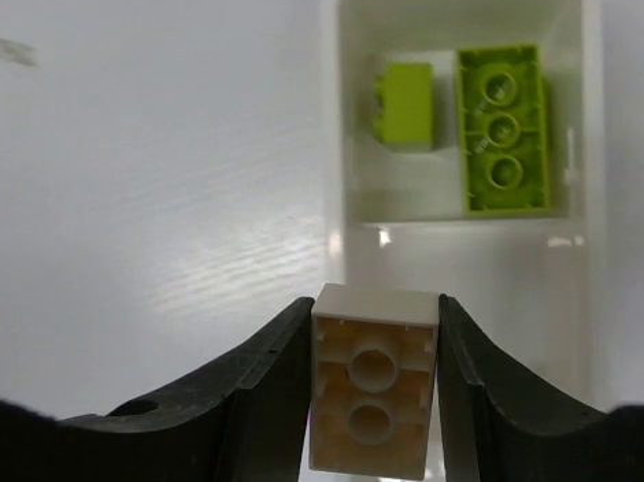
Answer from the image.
The long lime green brick @ x=500, y=92 is roughly 33mm across.
The maximum extent of the long lime green brick @ x=500, y=92 is roughly 63mm.
The distance between the camera and the long lime green brick @ x=500, y=92 comes out to 210mm.
